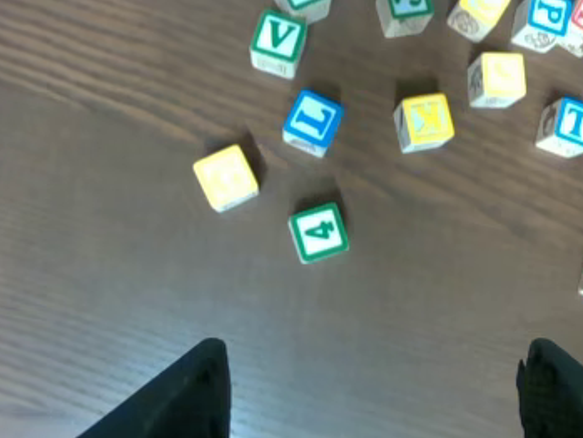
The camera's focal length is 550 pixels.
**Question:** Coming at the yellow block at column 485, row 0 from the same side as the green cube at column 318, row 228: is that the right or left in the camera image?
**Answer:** left

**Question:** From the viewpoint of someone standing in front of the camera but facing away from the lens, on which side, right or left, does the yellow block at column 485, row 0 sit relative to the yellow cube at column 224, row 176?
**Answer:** right

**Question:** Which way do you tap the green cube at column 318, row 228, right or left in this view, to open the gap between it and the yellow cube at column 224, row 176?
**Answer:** right

